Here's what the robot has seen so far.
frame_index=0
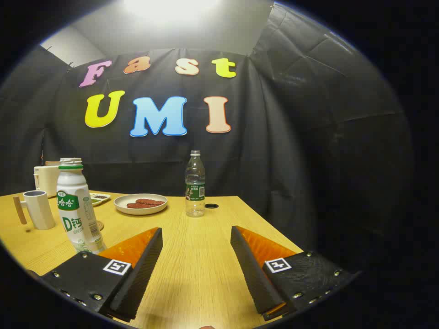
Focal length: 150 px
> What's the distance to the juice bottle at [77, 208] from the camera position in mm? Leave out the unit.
124
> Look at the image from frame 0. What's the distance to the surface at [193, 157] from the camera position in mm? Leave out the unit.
459
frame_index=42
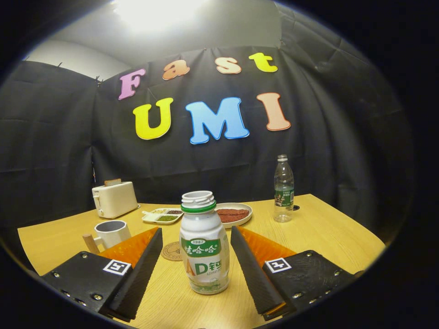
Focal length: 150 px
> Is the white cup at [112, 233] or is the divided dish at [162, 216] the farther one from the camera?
divided dish
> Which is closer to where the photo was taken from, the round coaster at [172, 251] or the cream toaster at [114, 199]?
round coaster
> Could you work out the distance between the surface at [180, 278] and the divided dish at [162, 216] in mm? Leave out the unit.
367
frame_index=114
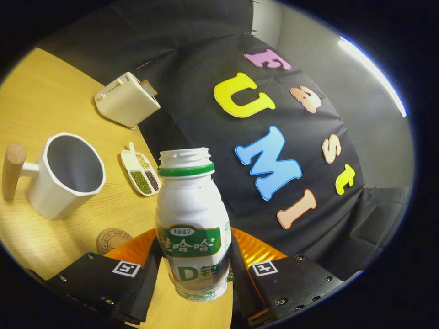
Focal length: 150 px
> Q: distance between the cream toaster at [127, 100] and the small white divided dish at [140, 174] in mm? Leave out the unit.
261
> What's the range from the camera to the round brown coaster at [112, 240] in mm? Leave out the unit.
159
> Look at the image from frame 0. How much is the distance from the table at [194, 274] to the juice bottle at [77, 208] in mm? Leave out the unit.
210
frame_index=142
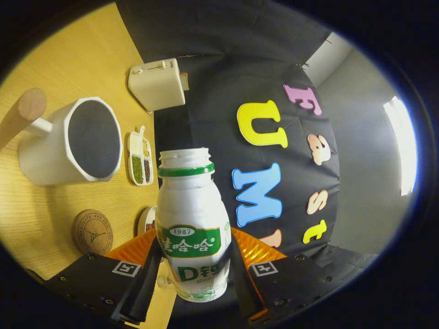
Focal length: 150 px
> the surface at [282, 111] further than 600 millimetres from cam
Yes
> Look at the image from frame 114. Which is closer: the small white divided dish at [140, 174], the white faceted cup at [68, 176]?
white faceted cup
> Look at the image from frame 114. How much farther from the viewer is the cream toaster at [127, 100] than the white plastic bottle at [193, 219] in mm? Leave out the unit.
262
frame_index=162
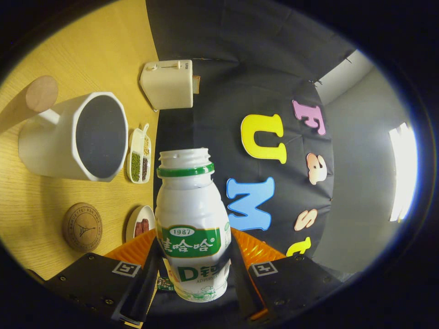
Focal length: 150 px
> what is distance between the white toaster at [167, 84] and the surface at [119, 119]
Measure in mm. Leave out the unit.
333
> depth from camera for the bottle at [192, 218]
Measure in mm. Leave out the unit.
84
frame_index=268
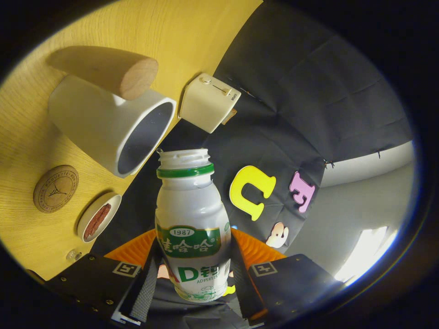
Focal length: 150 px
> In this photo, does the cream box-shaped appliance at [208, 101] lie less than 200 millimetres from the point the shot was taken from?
No
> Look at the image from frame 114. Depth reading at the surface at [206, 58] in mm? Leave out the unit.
707
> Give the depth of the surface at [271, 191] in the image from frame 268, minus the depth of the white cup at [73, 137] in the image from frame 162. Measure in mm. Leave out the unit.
809
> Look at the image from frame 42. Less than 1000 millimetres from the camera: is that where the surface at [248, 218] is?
Yes
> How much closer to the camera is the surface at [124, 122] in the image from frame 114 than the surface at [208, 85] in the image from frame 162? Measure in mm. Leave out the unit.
302
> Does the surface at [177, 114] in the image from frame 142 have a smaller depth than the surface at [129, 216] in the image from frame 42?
No
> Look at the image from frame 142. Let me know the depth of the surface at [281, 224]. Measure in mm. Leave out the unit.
751
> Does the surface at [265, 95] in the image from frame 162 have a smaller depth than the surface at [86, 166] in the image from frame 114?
No
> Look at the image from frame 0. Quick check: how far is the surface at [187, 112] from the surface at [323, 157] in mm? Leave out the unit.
844
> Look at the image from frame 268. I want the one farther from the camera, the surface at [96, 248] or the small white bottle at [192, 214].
surface at [96, 248]
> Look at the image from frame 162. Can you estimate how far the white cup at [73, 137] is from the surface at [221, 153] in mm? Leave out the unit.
682
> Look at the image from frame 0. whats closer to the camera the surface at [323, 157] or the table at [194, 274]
table at [194, 274]
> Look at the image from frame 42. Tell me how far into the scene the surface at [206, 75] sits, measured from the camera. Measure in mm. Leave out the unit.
843
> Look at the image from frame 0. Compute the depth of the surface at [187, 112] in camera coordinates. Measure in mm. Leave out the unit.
857
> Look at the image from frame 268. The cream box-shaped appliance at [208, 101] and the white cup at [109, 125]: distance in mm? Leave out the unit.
392
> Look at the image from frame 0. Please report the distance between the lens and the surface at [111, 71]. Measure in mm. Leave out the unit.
691
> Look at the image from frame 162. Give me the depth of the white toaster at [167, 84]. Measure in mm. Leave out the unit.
347
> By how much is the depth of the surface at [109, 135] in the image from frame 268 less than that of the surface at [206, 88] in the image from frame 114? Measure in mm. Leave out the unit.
650
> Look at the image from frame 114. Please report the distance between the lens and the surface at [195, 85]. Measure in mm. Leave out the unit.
706
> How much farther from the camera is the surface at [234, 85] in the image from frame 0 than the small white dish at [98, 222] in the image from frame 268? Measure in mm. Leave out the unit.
693
